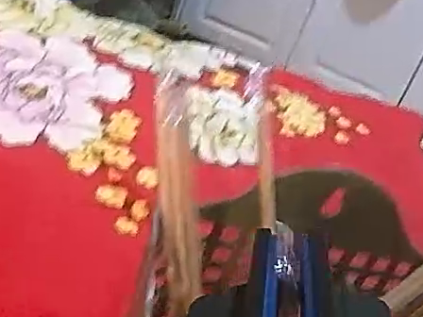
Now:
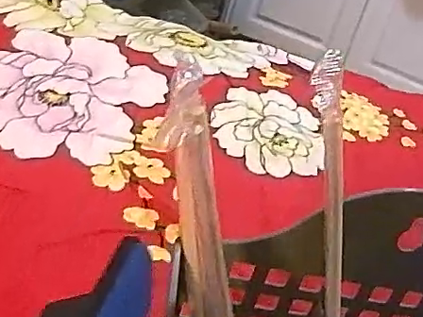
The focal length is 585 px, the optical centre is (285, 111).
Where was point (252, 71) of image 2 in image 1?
[204, 71]
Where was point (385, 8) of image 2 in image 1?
[329, 12]
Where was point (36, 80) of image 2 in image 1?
[16, 76]
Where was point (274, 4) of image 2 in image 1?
[222, 5]
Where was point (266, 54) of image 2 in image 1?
[217, 56]
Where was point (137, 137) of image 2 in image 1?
[106, 127]
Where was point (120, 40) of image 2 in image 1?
[89, 40]
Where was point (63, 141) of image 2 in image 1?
[43, 130]
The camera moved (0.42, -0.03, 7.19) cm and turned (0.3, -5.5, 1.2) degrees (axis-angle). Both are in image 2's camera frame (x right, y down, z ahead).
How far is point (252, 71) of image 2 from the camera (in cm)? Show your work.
In image 1: (204, 71)
Lens distortion: small
Without the rotation = (204, 71) rotated by (-0.3, 5.5, -1.2) degrees = (260, 76)
Disparity in x = 260 − 252 = 8 px, too small to triangulate
Depth by eye ≈ 56.1 cm
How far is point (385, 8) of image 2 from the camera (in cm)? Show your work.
In image 1: (329, 12)
Lens distortion: small
Without the rotation = (329, 12) rotated by (-0.3, 5.5, -1.2) degrees = (384, 13)
Disparity in y = 13 − 8 = 5 px, too small to triangulate
Depth by eye ≈ 177.1 cm
